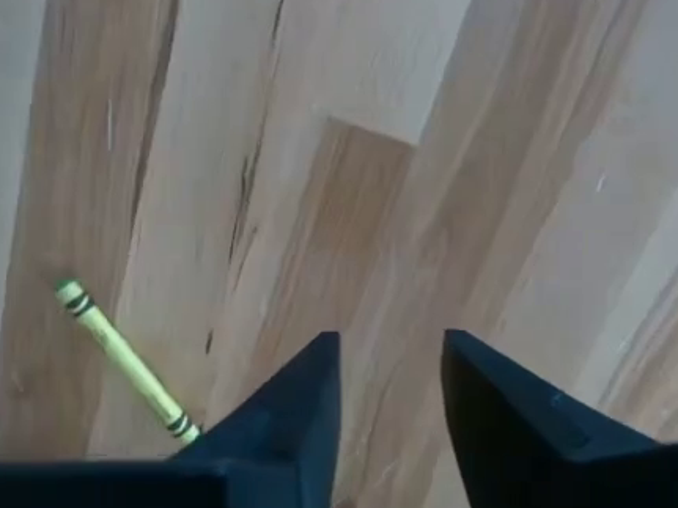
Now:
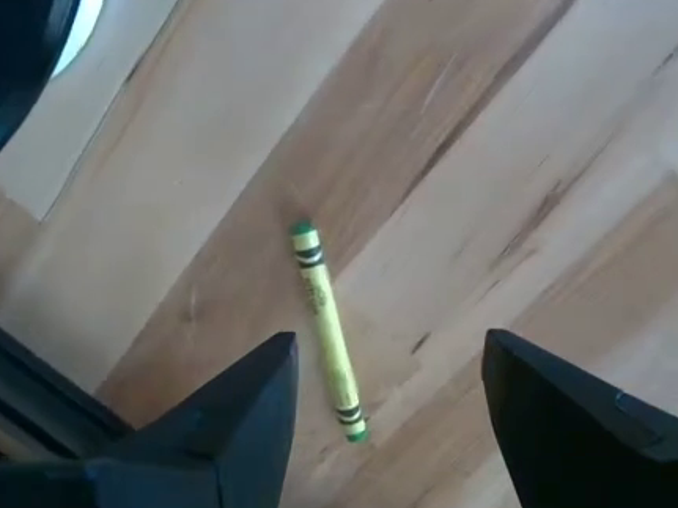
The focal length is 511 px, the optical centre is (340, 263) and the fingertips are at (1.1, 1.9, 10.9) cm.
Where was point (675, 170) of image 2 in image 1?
[332, 115]
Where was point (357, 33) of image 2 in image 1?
[29, 109]
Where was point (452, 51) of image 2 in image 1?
[107, 87]
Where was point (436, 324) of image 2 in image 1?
[213, 319]
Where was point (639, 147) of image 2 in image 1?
[293, 106]
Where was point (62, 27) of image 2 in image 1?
out of view
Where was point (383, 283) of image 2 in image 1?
[152, 303]
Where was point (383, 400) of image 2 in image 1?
[205, 403]
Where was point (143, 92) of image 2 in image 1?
out of view
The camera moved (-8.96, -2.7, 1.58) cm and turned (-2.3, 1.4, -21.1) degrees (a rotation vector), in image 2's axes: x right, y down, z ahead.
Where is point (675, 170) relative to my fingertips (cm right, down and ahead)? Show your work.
In image 1: (332, 115)
Lens distortion: small
Corrected for the turn = (332, 115) rotated by (2.3, -1.4, 21.1) degrees = (378, 98)
Shift in x = 378 - 675 = -297 px
Pixels from centre = 378 - 340 = 38 px
Depth = (focal length * move right - pixels from centre * move ahead) / shift = (511 * (-8.96) - 38 * 1.58) / (-297) = (-4578.56 - 60.04) / (-297) = -4638.6 / (-297) = 15.6 cm
Right of the camera ~ 10.4 cm
Down from the camera ~ -2.9 cm
Offset = (right, down, depth) - fingertips = (10.4, -2.9, 15.6) - (1.1, 1.9, 10.9) = (9.3, -4.8, 4.7) cm
If I closed now, would that point be between the fingertips? no
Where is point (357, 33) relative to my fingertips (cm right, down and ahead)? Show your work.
In image 1: (29, 109)
Lens distortion: small
Corrected for the turn = (29, 109) rotated by (2.3, -1.4, 21.1) degrees = (89, -23)
Shift in x = 89 - 357 = -268 px
Pixels from centre = 89 - 340 = -251 px
Depth = (focal length * move right - pixels from centre * move ahead) / shift = (511 * (-8.96) - (-251) * 1.58) / (-268) = (-4578.56 - (-396.58)) / (-268) = -4181.98 / (-268) = 15.6 cm
Right of the camera = (x - centre x) * depth / focal length = (357 - 340) * 15.6 / 511 = 0.5 cm
Down from the camera = (y - centre y) * depth / focal length = (33 - 263) * 15.6 / 511 = -7.0 cm
Offset = (right, down, depth) - fingertips = (0.5, -7.0, 15.6) - (1.1, 1.9, 10.9) = (-0.6, -8.9, 4.7) cm
If I closed now, would that point be between the fingertips? no
